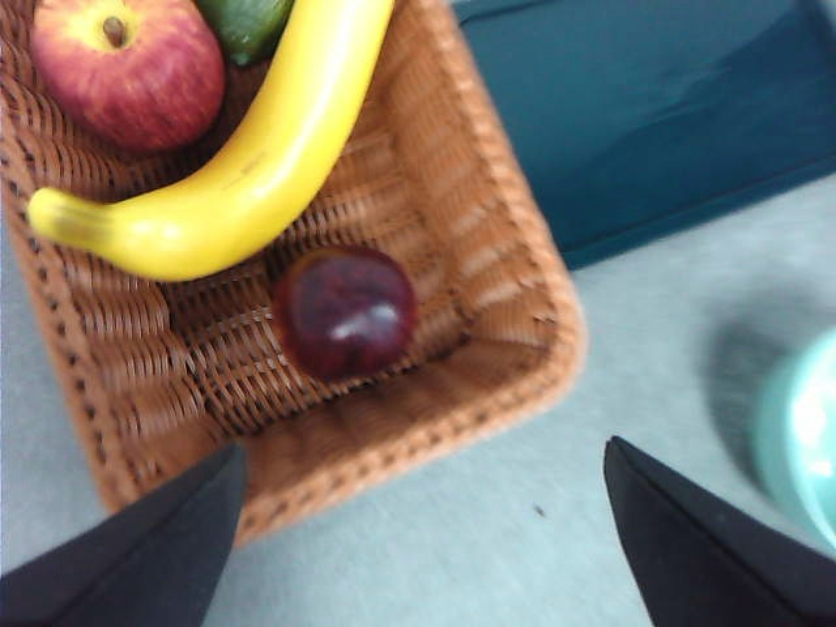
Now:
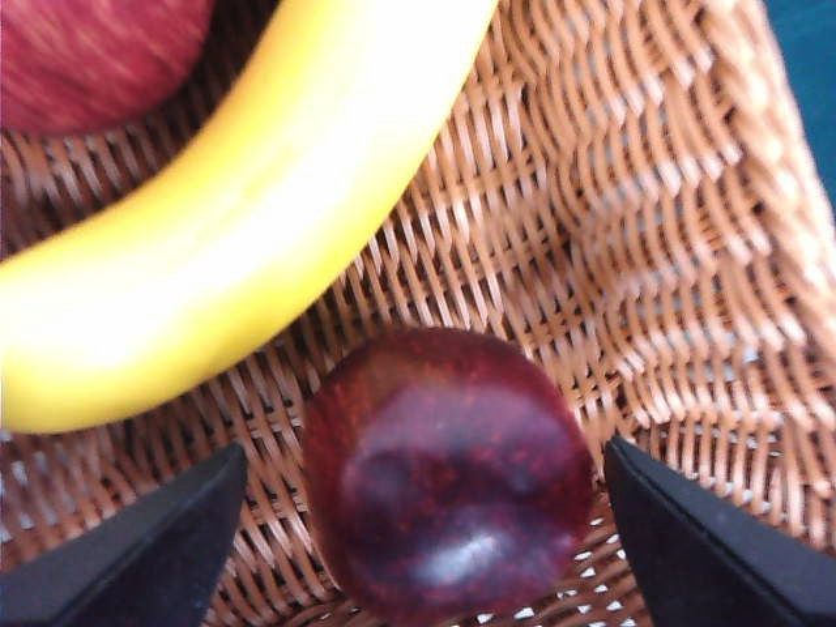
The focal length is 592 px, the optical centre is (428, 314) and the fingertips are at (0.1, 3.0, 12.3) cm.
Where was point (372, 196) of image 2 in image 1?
[312, 166]
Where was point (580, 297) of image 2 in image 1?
[431, 248]
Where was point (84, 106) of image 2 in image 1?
[167, 134]
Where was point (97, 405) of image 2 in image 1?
[176, 265]
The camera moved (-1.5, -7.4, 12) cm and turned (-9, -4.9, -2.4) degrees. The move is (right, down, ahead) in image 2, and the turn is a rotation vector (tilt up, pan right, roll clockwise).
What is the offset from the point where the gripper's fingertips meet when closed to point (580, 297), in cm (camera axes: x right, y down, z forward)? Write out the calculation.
In image 1: (431, 248)
Lens distortion: small
With the camera's turn undone = (431, 248) rotated by (9, 4.9, 2.4) degrees = (488, 152)
Shift in y = 152 - 297 = -145 px
Pixels from centre = 152 - 314 = -162 px
Depth = (focal length * move down - pixels from centre * move ahead) / shift = (592 * (-7.4) - (-162) * 12) / (-145) = (-4380.8 - (-1944)) / (-145) = -2436.8 / (-145) = 16.8 cm
Right of the camera = (x - centre x) * depth / focal length = (580 - 428) * 16.8 / 592 = 4.3 cm
Down from the camera = (y - centre y) * depth / focal length = (297 - 314) * 16.8 / 592 = -0.5 cm
Offset = (right, down, depth) - fingertips = (4.3, -0.5, 16.8) - (0.1, 3.0, 12.3) = (4.2, -3.5, 4.5) cm
Between the fingers? no
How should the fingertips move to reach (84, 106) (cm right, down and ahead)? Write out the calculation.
In image 1: (167, 134)
Lens distortion: small
With the camera's turn undone = (167, 134) rotated by (9, 4.9, 2.4) degrees = (221, 24)
Shift in x = 221 - 84 = 137 px
Pixels from centre = 221 - 428 = -207 px
Depth = (focal length * move right - pixels from centre * move ahead) / shift = (592 * (-1.5) - (-207) * 12) / 137 = (-888 - (-2484)) / 137 = 1596 / 137 = 11.6 cm
Right of the camera = (x - centre x) * depth / focal length = (84 - 428) * 11.6 / 592 = -6.7 cm
Down from the camera = (y - centre y) * depth / focal length = (106 - 314) * 11.6 / 592 = -4.1 cm
Offset = (right, down, depth) - fingertips = (-6.7, -4.1, 11.6) - (0.1, 3.0, 12.3) = (-6.8, -7.1, -0.7) cm
Between the fingers? no
